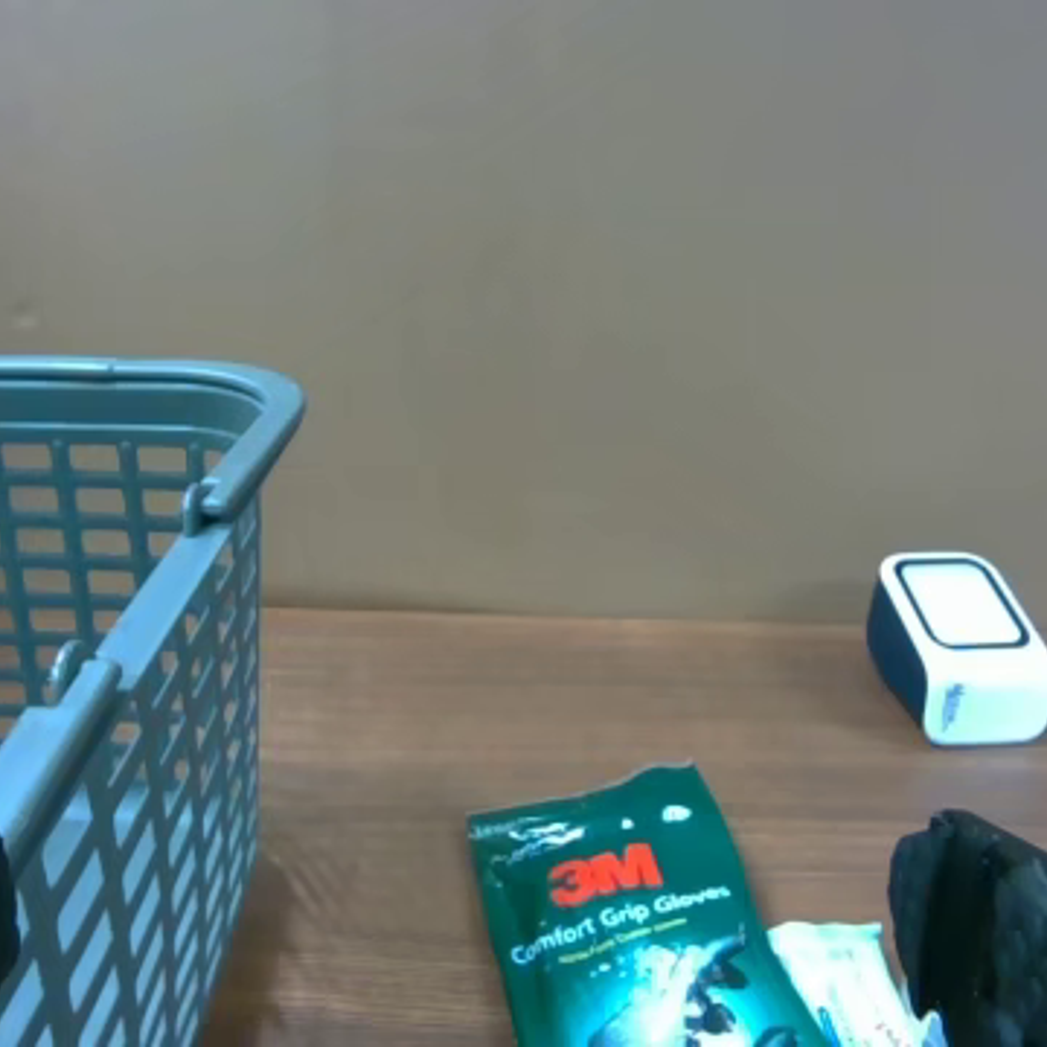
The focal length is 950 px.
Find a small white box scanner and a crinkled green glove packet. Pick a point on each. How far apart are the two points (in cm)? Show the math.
Small white box scanner: pixel (952, 641), depth ~ 62.9 cm
Crinkled green glove packet: pixel (629, 943), depth ~ 44.6 cm
Offset in the image plane ~ 27.6 cm
Depth offset = 62.9 - 44.6 = 18.3 cm
Distance = sqrt(offset in the image plane**2 + depth offset**2) = sqrt(27.6**2 + 18.3**2) = 33.1 cm
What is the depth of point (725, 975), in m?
0.419
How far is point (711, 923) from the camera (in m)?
0.445
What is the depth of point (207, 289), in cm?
69.5
